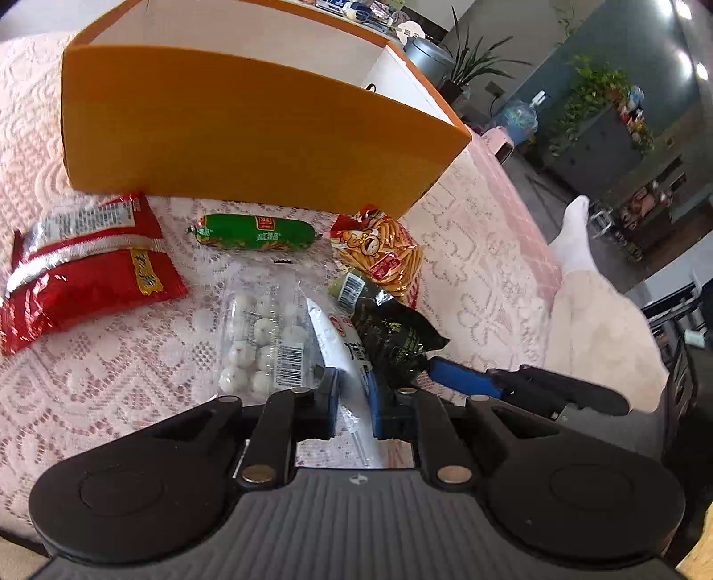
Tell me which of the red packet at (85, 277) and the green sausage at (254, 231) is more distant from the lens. My answer is the green sausage.
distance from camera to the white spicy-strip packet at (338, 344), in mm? Somewhere near 147 mm.
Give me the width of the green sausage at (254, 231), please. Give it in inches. Maybe 0.9 in.
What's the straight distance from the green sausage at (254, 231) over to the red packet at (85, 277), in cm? About 11.2 cm, straight-line.
